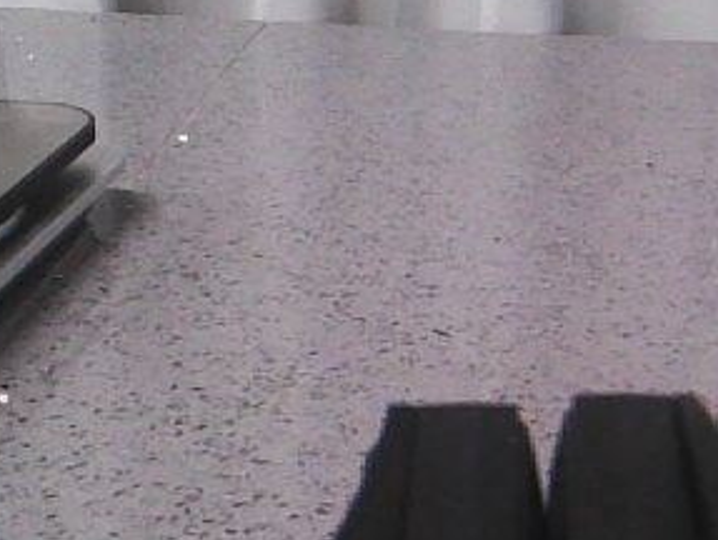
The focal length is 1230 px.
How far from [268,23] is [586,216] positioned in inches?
12.26

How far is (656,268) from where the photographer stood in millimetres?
405

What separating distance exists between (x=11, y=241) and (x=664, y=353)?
19.1cm

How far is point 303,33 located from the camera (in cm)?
67.7

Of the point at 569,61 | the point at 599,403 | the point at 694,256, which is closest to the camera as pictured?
the point at 599,403

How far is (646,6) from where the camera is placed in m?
0.704

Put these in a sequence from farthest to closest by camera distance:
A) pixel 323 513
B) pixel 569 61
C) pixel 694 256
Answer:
pixel 569 61 → pixel 694 256 → pixel 323 513

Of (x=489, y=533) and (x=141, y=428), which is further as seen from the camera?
(x=141, y=428)

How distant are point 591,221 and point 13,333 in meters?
0.198

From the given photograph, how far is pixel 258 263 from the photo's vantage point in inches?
16.20

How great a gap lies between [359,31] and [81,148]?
0.299 m

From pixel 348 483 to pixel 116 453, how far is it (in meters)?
0.058

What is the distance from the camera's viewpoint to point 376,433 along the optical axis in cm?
31.7

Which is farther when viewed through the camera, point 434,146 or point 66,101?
point 66,101

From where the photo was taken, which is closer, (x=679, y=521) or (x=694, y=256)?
(x=679, y=521)

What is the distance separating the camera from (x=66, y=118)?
1.397 ft

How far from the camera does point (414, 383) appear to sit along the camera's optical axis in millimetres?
341

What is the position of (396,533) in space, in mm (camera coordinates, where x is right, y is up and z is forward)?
(3, -18, 89)

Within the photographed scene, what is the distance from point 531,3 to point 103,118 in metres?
0.267

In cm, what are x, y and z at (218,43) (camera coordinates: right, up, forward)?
(-7.4, 12.0, 65.9)

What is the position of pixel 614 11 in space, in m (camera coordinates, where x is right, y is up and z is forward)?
(0.149, 0.152, 0.706)

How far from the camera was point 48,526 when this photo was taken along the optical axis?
29.1 centimetres

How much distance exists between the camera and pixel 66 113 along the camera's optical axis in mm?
431
